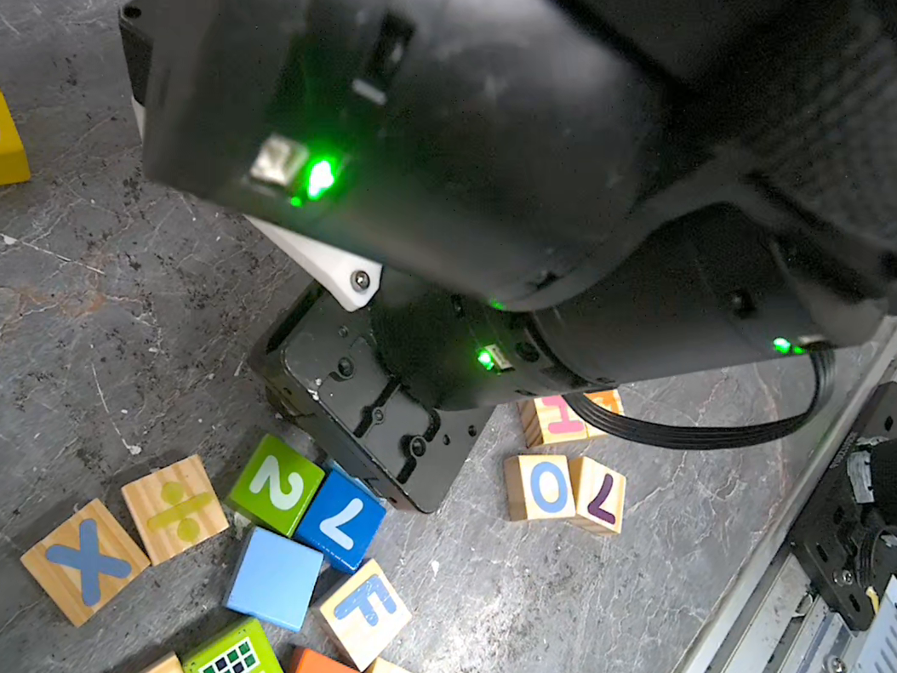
From where the picture was taken, the blue block at column 277, row 575 is about 22.1 cm away.
The width of the blue block at column 277, row 575 is 3.0 cm.
